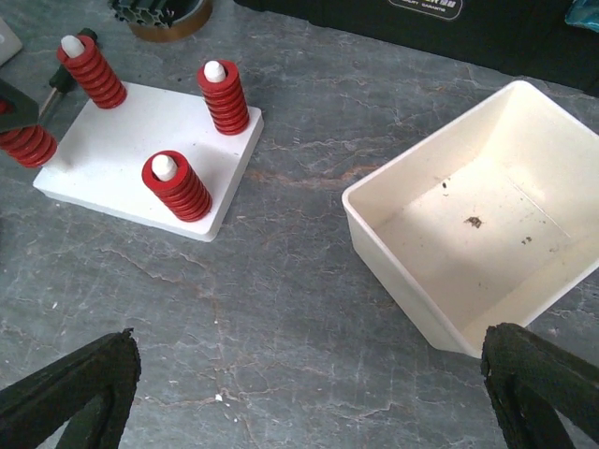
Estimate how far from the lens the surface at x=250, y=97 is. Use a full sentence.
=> The surface at x=250, y=97 lies at roughly 33.7 centimeters from the camera.
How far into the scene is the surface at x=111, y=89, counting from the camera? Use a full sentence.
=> The surface at x=111, y=89 has a depth from the camera of 31.3 centimeters.
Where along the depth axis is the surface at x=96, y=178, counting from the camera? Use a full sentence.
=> Relative to the camera, the surface at x=96, y=178 sits at a depth of 29.7 centimeters.
